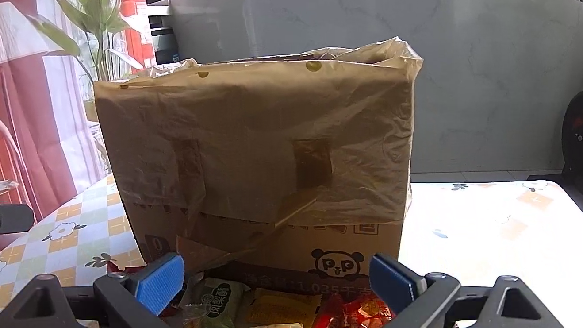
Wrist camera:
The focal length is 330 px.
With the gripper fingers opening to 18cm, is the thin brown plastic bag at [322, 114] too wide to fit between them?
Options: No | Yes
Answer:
No
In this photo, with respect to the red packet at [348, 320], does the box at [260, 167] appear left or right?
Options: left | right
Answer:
left
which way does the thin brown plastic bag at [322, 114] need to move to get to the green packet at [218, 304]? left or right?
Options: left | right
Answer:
left
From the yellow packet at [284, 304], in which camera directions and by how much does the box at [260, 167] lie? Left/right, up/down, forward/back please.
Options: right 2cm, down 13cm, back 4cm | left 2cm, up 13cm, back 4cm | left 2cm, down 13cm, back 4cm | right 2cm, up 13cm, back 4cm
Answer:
left 2cm, up 13cm, back 4cm
